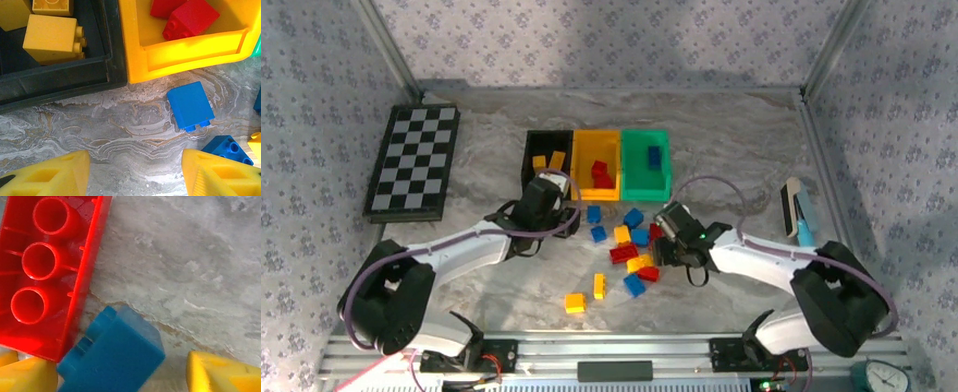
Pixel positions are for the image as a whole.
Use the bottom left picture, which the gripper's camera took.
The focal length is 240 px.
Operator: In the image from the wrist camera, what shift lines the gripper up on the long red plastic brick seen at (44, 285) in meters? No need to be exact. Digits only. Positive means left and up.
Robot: 0.03, 0.03
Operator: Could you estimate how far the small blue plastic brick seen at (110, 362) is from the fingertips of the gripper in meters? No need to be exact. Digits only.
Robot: 0.02
